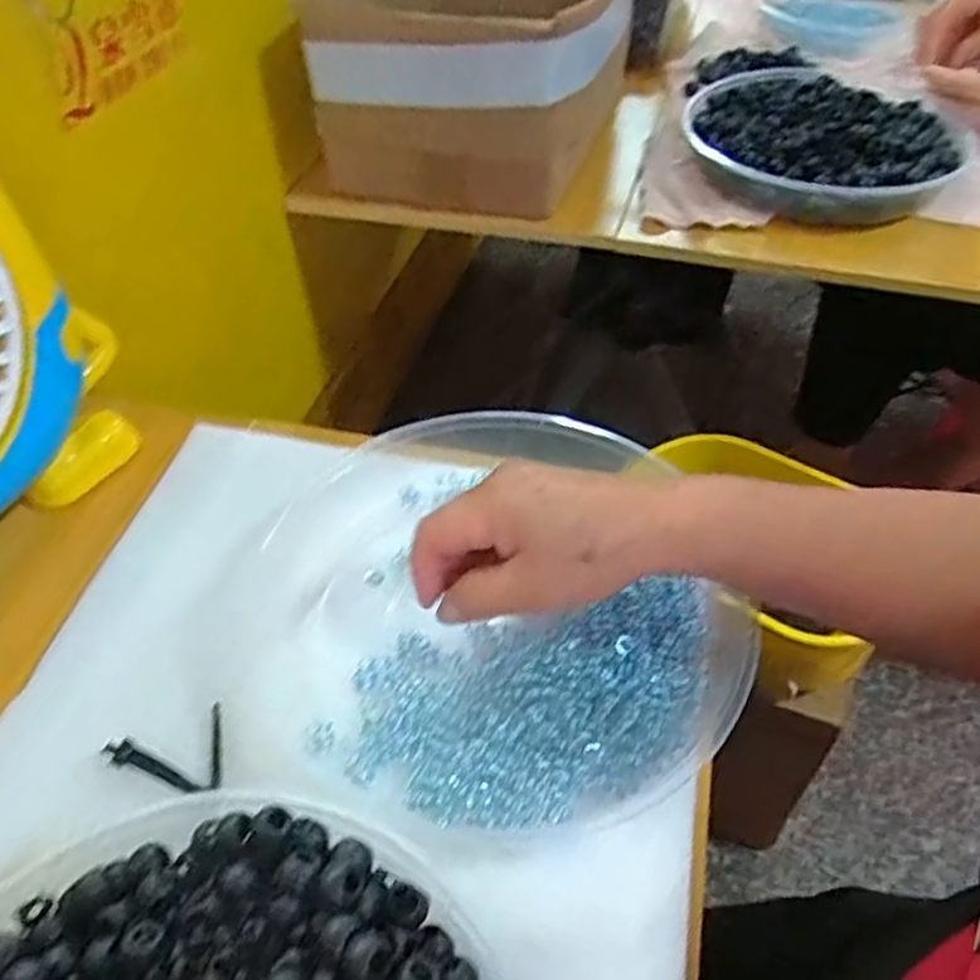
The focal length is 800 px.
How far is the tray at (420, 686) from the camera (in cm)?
39.9
